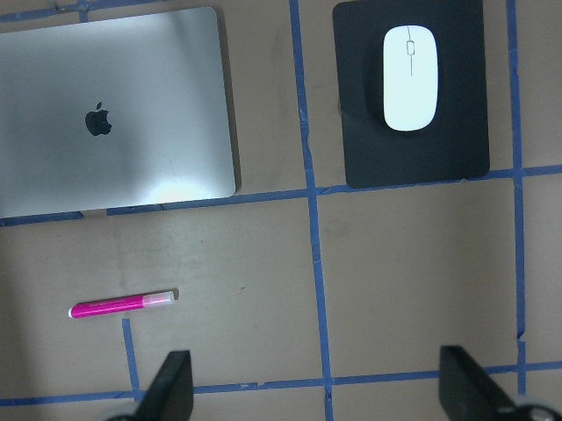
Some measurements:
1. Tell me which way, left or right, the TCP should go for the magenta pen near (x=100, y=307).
left
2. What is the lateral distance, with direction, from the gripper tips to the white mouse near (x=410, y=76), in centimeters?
right 12.5
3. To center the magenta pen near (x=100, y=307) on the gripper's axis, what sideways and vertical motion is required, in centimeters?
left 24.0 and down 10.2
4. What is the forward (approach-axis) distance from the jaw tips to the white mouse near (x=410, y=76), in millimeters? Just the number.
301
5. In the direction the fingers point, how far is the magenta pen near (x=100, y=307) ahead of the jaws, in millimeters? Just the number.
339
